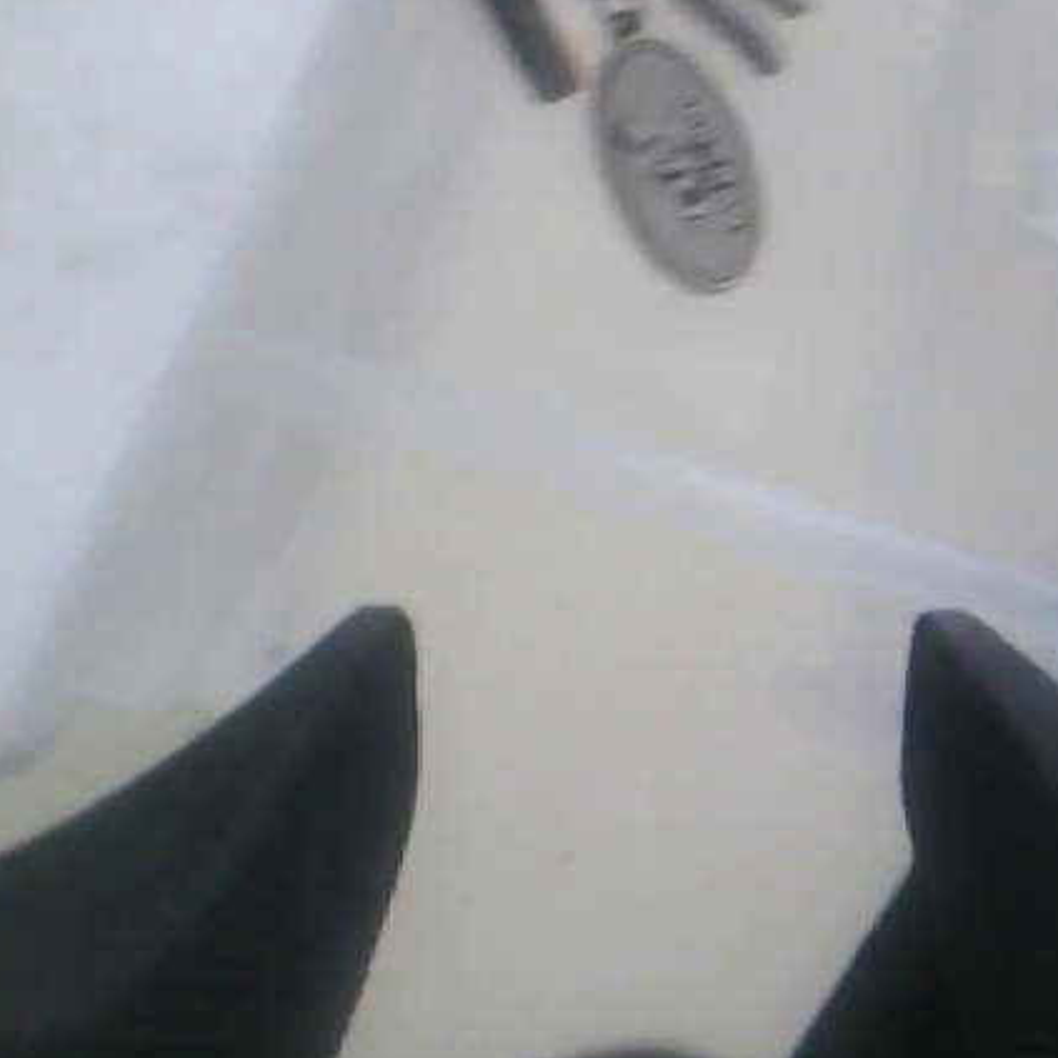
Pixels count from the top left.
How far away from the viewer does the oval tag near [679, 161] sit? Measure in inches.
Somewhere near 13.8 inches.
